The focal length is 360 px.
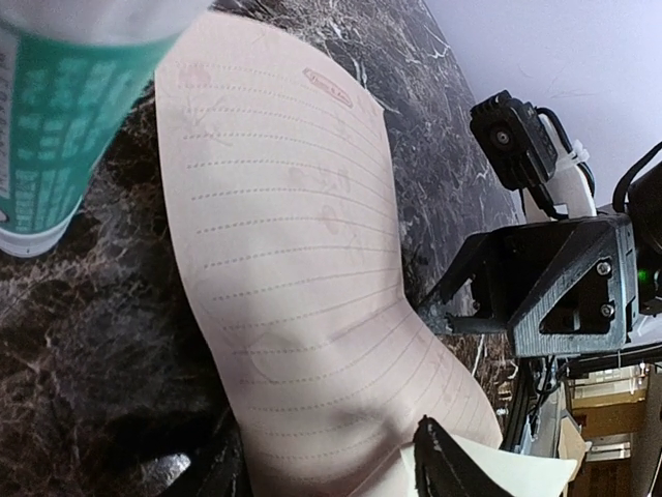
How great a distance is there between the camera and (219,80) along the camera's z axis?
118 millimetres

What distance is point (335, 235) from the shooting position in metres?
0.140

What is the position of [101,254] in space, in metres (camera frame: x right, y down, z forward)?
(-0.057, 0.001, 0.080)

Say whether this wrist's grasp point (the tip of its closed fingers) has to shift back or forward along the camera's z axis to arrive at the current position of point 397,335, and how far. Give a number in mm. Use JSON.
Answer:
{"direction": "forward", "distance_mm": 63}

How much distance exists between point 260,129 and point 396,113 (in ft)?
0.475

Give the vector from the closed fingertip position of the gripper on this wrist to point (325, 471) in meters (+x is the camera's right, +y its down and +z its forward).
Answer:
(-0.001, 0.020, 0.011)

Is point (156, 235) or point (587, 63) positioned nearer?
point (156, 235)

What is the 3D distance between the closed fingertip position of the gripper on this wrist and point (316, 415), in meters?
0.016

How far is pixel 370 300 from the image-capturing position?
14.8cm

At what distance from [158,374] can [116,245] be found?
0.036 m

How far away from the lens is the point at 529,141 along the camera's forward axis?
0.520 feet

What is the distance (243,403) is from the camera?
99 mm

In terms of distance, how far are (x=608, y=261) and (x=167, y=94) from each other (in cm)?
19.4

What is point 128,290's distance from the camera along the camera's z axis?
8.4 centimetres

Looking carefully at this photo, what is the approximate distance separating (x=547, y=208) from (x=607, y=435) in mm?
5587

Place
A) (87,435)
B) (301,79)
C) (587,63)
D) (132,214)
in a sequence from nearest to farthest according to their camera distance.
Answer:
(87,435) → (132,214) → (301,79) → (587,63)

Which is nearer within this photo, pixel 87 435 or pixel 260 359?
pixel 87 435

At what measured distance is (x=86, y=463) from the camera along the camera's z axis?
0.062 meters

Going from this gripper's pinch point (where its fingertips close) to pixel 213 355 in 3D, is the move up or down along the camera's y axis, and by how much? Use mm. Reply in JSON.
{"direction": "up", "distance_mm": 23}

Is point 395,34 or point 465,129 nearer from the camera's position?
point 395,34

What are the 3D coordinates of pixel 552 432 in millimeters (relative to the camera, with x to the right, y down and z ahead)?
(466, 368, 548)

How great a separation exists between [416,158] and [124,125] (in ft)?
0.655

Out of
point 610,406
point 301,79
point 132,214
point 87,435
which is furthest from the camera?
point 610,406

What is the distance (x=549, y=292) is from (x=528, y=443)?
14.66 inches

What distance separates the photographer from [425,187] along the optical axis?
0.797 feet

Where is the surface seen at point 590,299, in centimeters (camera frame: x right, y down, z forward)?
(13.0, 2.4, 13.7)

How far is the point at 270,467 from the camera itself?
0.097 meters
